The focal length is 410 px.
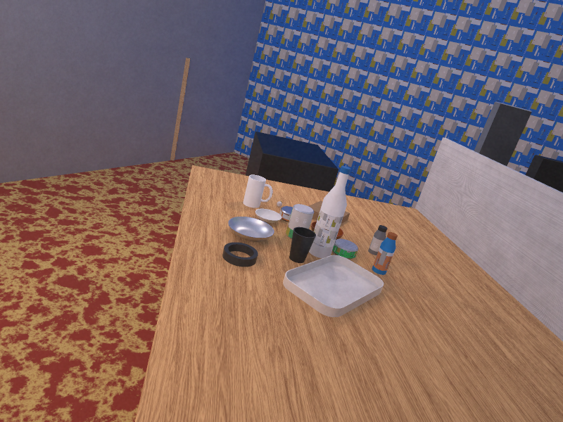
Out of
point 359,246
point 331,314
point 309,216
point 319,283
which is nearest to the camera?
point 331,314

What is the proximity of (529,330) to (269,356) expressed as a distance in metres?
0.855

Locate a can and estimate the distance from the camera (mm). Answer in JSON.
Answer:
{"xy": [299, 218], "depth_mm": 1387}

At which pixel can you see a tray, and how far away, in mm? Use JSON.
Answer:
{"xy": [333, 285], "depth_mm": 1192}

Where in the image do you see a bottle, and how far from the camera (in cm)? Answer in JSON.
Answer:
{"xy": [330, 216], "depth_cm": 129.0}

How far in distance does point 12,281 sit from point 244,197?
121.5 centimetres

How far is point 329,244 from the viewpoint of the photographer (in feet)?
4.355

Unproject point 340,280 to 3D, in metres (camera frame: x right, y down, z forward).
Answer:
(0.176, 0.207, 1.227)

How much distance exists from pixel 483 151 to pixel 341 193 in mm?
1304

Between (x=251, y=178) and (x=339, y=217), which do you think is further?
(x=251, y=178)

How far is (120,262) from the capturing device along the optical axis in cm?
228.8

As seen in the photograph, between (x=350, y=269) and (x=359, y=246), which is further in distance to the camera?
(x=359, y=246)

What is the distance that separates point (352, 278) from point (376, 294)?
0.310ft

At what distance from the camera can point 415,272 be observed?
141.9cm

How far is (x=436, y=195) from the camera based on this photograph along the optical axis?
78.32 inches

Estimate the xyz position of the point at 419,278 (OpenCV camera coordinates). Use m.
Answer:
(0.463, 0.225, 1.386)

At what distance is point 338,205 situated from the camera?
4.188 feet

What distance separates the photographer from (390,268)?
55.19 inches

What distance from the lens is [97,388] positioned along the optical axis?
1.511m

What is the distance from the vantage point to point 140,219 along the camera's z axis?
2.816m
